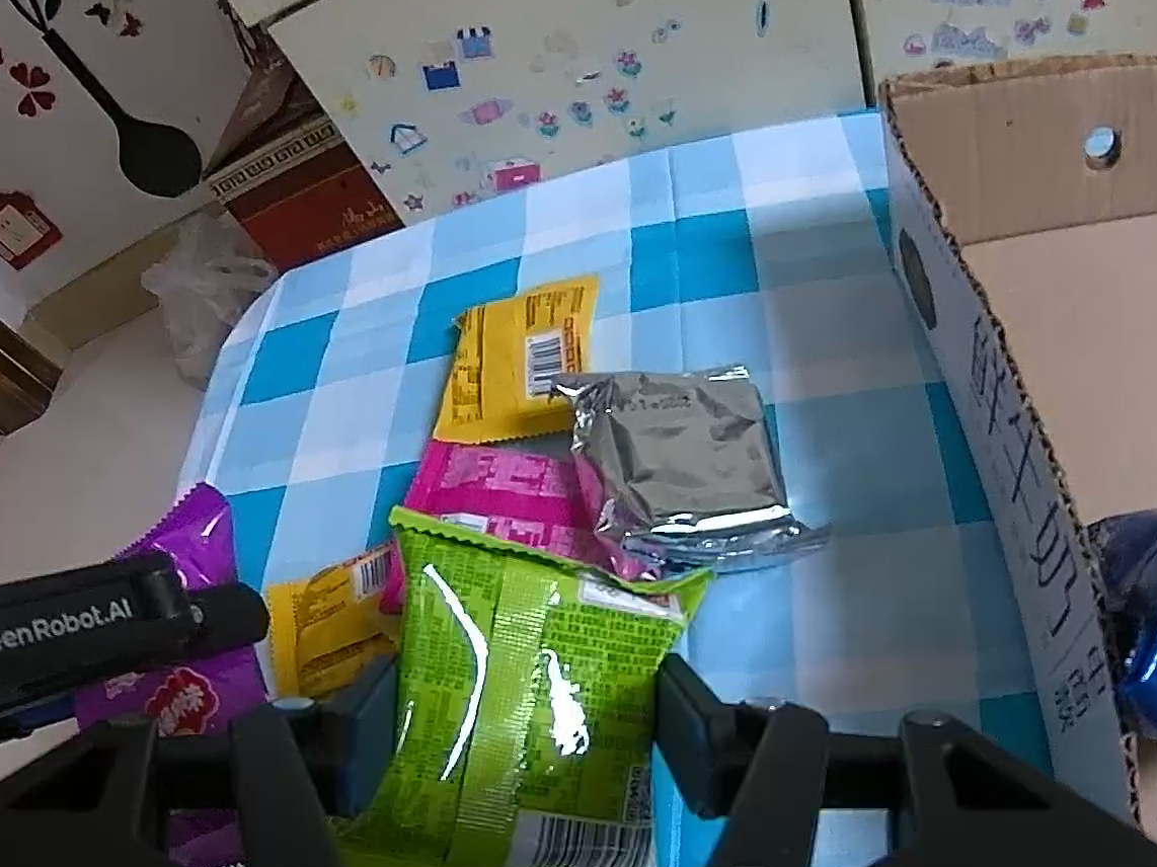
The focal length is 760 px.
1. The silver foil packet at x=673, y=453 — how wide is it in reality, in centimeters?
around 5.9 cm
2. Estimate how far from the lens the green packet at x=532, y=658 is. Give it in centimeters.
around 12.9 cm
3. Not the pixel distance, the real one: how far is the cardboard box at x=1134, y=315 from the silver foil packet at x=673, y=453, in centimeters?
around 18.5 cm
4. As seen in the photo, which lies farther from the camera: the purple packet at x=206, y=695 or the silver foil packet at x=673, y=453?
the silver foil packet
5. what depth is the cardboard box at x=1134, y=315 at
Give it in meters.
around 0.202 m
